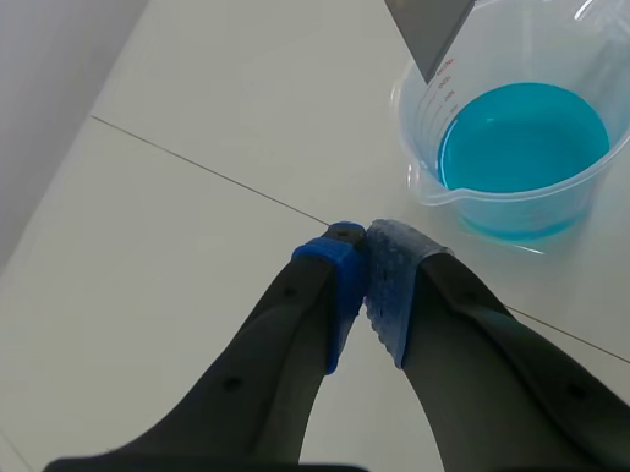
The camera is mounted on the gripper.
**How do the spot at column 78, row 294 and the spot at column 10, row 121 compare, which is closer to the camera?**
The spot at column 78, row 294.

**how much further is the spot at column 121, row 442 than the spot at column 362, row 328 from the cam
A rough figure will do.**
About 54 mm.

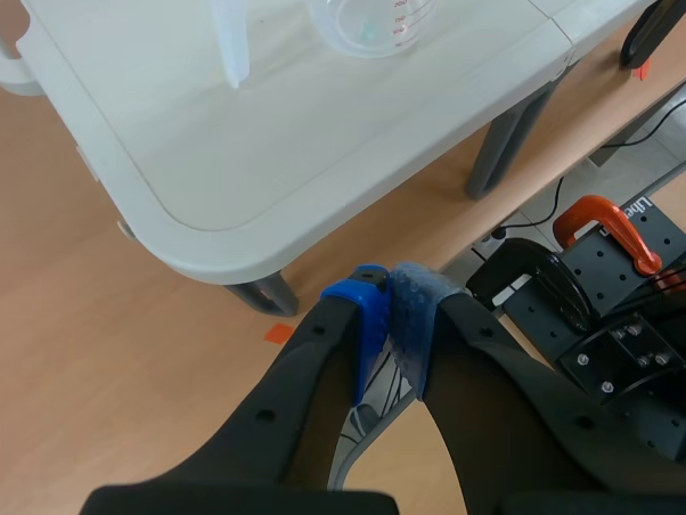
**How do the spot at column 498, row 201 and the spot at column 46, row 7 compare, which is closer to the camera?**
The spot at column 46, row 7.

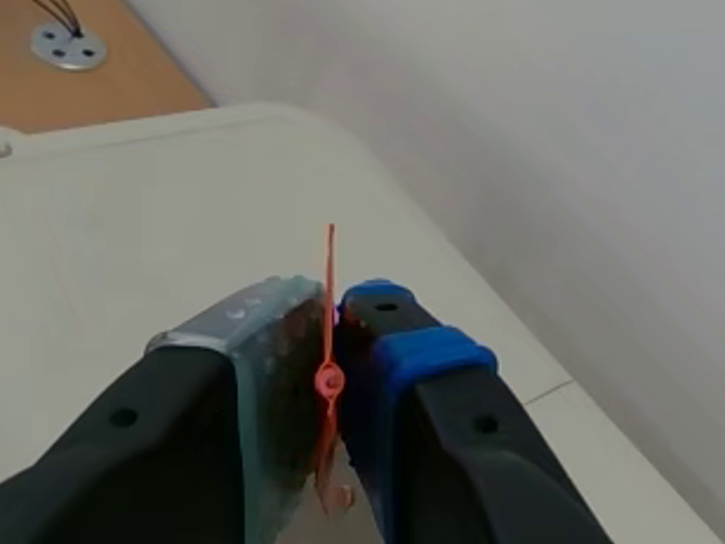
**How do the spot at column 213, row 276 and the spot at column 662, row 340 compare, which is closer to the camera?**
The spot at column 213, row 276.

